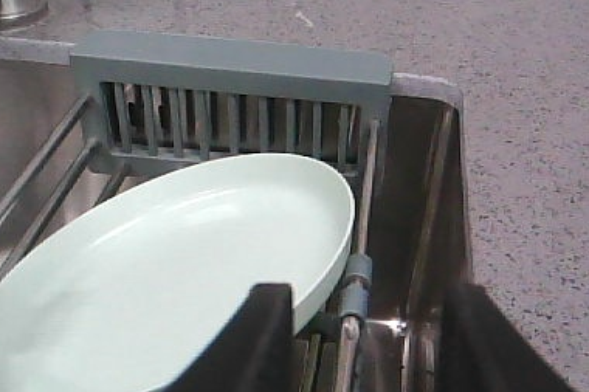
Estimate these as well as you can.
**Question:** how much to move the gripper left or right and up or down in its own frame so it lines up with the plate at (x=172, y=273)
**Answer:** The in-plane displacement from the gripper axis to the plate at (x=172, y=273) amounts to 9.9 cm to the left and 12.6 cm down.

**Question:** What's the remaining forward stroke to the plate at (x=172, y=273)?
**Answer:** 24.0 cm ahead.

